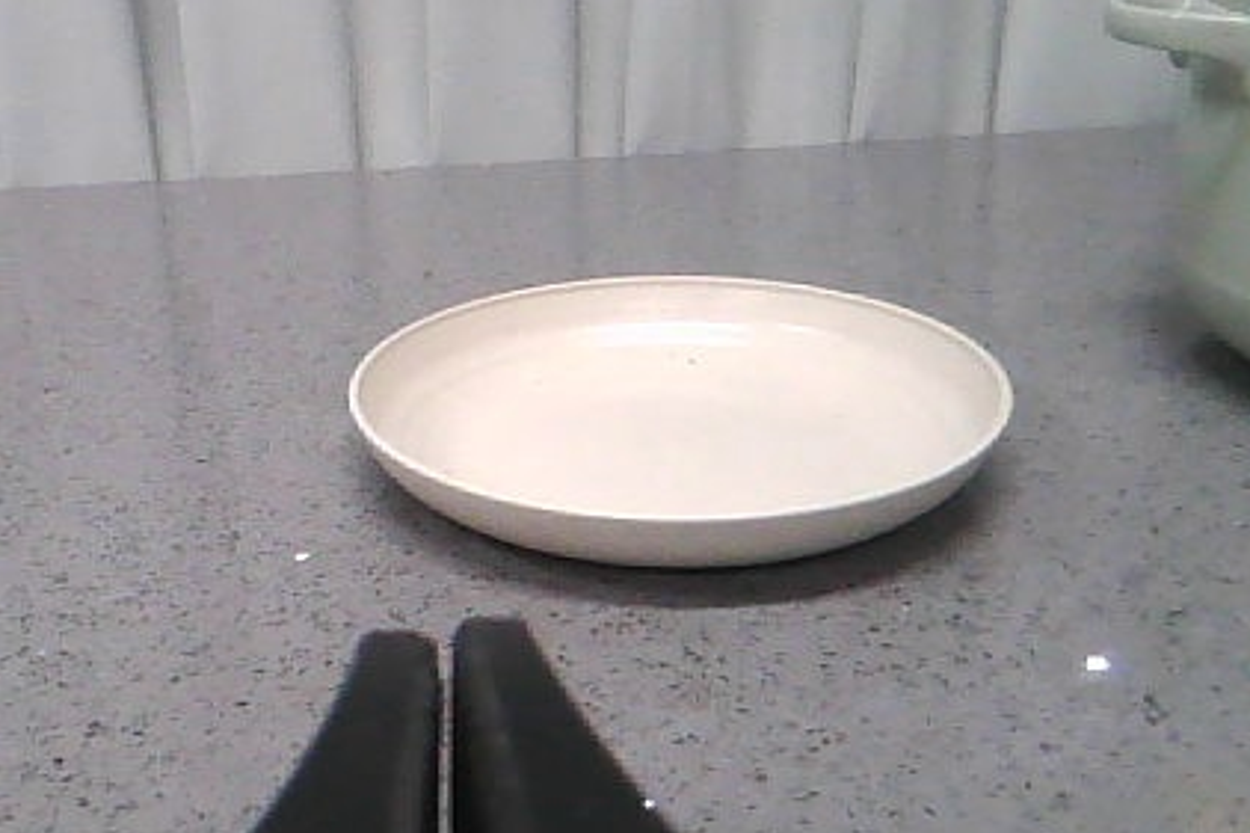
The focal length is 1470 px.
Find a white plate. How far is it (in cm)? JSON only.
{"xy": [638, 419], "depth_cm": 47.6}
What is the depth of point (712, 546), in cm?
36.6
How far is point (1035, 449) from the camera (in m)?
0.453
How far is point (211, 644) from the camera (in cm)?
37.4
